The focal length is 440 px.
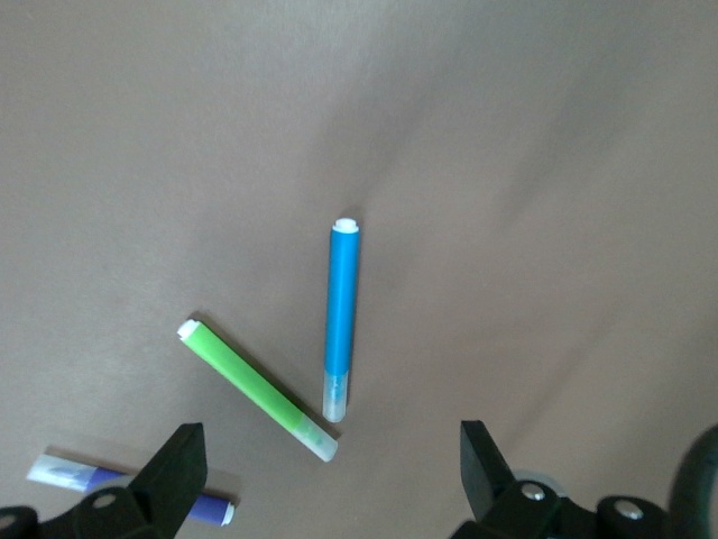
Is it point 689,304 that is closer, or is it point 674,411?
point 689,304

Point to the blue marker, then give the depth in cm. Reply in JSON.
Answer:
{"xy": [339, 320], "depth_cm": 26.5}

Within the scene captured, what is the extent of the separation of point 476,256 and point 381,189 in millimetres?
73

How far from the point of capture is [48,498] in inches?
11.64

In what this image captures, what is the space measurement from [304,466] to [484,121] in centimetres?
25.7

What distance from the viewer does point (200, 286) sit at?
0.259 m

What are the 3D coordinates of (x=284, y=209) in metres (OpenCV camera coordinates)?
(-0.044, -0.036, 0.250)

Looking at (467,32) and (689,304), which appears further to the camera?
(689,304)

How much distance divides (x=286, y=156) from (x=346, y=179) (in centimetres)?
3.5

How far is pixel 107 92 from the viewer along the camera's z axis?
222 millimetres

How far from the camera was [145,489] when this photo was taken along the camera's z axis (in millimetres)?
113

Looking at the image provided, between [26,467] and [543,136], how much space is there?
15.41 inches

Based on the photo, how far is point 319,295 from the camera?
0.882 feet

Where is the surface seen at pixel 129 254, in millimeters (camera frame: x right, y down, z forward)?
(-134, -10, 249)

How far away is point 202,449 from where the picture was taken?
149 millimetres

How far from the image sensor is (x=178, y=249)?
251mm

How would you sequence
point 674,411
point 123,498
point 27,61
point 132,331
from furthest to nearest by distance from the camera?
point 674,411 → point 132,331 → point 27,61 → point 123,498

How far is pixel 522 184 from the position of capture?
0.852ft
